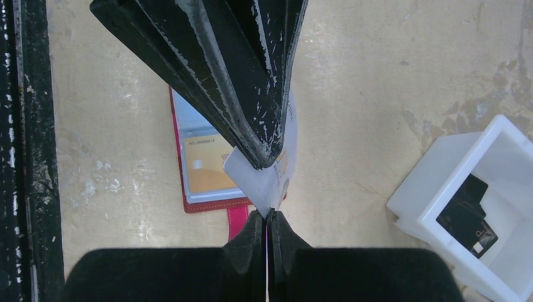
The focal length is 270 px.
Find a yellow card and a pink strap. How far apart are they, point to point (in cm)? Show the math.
Yellow card: at (208, 149), depth ≈ 26.9 cm
Pink strap: at (237, 213), depth ≈ 28.0 cm
Gap across the image ≈ 7.1 cm
Depth gap = 28.0 - 26.9 = 1.1 cm
Straight-line distance = sqrt(gap across the image^2 + depth gap^2) = sqrt(7.1^2 + 1.1^2) = 7.2 cm
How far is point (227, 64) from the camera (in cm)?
7.6
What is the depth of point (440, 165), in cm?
26.2
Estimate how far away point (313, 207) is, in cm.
29.2
